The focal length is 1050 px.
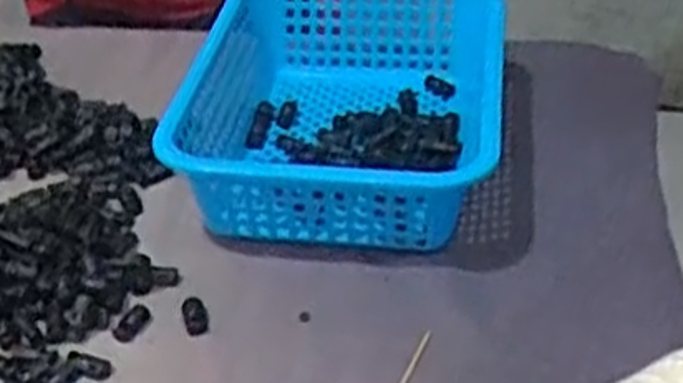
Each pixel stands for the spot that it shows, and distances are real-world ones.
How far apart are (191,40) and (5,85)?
0.630ft

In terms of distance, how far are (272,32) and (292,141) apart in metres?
0.125

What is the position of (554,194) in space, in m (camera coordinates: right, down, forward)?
(0.147, 0.003, 0.734)

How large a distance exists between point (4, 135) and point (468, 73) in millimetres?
372

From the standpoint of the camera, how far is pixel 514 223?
0.717 metres

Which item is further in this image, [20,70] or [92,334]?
[20,70]

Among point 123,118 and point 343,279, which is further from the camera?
point 123,118

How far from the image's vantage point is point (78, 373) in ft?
1.990

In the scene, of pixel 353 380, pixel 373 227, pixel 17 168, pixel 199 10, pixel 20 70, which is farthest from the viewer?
pixel 199 10

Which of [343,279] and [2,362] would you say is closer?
[2,362]

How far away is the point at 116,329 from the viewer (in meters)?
0.647

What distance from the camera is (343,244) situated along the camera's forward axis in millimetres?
707

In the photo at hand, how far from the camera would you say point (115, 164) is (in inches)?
31.09

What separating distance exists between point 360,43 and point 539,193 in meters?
0.254

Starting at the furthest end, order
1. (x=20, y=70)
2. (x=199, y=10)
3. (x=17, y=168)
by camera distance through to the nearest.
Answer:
(x=199, y=10) > (x=20, y=70) > (x=17, y=168)

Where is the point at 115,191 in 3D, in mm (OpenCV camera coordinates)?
(-167, 0, 773)

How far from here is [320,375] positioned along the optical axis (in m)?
0.612

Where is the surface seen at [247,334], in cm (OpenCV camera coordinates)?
(-5.8, 8.7, 64.0)

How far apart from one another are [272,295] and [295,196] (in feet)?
0.216

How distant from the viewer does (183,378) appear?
60.9 centimetres

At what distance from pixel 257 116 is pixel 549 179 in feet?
0.777

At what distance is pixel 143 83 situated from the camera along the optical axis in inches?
40.56

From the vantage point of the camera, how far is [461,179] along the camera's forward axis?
2.128ft
